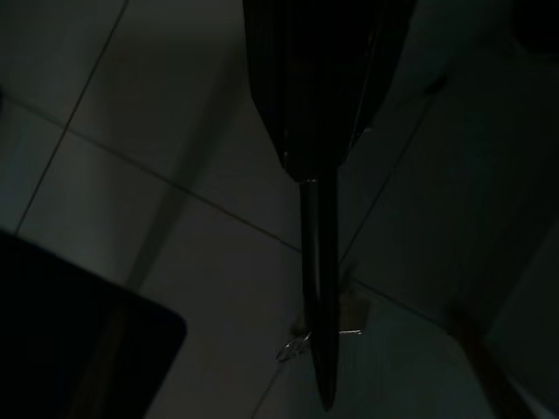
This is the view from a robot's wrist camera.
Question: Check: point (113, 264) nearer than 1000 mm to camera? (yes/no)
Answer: yes

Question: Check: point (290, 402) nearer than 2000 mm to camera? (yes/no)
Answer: yes

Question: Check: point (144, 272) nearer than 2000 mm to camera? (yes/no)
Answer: yes

